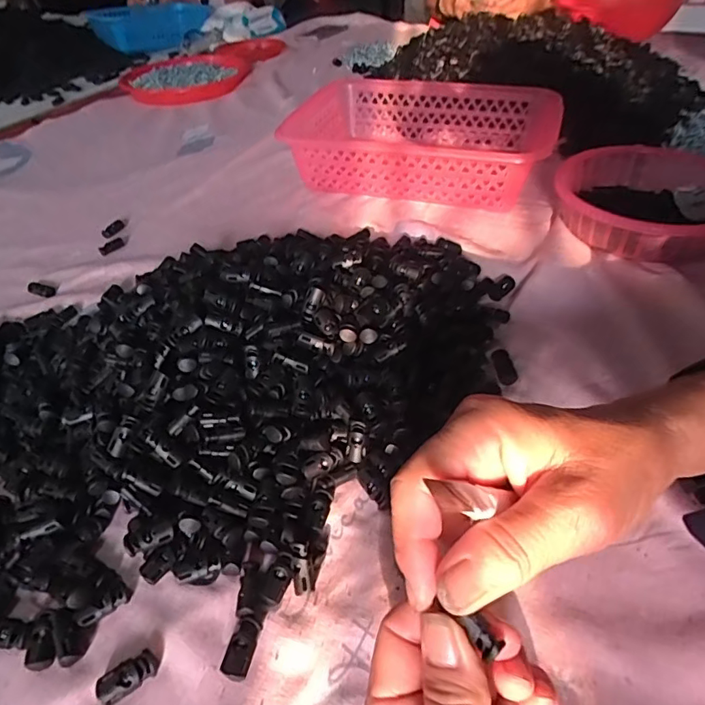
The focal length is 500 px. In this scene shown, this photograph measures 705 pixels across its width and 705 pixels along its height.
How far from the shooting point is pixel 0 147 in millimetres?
762

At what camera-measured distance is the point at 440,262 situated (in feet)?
1.529

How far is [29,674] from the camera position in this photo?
0.251 m

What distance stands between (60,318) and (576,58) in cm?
80.7

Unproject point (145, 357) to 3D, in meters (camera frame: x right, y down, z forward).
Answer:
(-0.144, 0.003, 0.345)

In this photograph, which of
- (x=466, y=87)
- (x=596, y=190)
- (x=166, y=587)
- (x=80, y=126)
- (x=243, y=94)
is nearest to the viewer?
(x=166, y=587)

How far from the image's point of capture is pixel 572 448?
0.651 feet

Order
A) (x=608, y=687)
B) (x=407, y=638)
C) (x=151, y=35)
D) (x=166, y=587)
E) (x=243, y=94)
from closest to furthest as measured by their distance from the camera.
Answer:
1. (x=407, y=638)
2. (x=608, y=687)
3. (x=166, y=587)
4. (x=243, y=94)
5. (x=151, y=35)

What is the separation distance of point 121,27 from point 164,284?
1107 millimetres

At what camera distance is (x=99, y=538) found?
304 millimetres

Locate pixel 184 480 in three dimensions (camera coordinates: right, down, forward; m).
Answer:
(-0.102, 0.077, 0.300)

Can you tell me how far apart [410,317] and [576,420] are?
19.7cm

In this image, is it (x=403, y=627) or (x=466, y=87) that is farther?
(x=466, y=87)

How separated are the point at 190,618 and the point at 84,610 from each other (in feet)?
0.189

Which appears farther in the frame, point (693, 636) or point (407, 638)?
point (693, 636)

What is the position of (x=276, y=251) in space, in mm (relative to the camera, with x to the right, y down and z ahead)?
(-66, -87, 432)

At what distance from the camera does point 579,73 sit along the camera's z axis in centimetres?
76.2

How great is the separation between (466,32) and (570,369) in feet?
2.129

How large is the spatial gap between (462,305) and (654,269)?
0.191m

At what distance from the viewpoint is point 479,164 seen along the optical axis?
512mm

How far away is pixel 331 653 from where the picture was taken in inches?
9.89

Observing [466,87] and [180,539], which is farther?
[466,87]

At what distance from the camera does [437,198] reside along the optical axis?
1.862 ft
